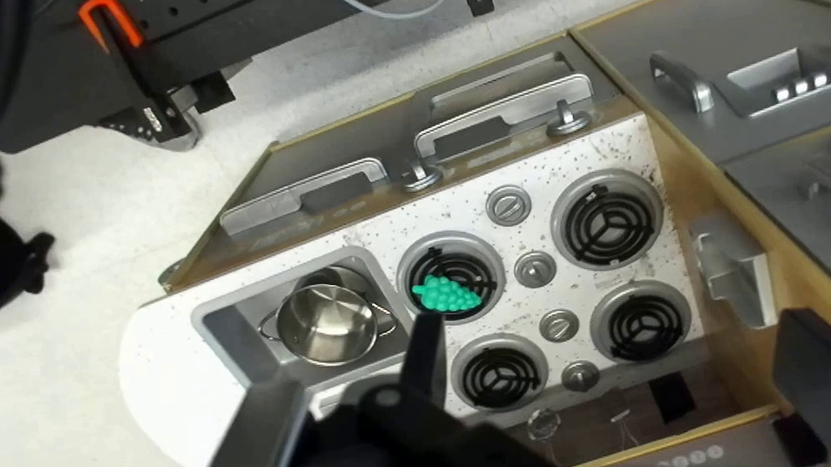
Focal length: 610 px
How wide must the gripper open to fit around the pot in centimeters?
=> 12.8
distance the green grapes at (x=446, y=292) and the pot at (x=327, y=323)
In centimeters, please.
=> 19.4
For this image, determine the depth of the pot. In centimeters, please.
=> 80.6
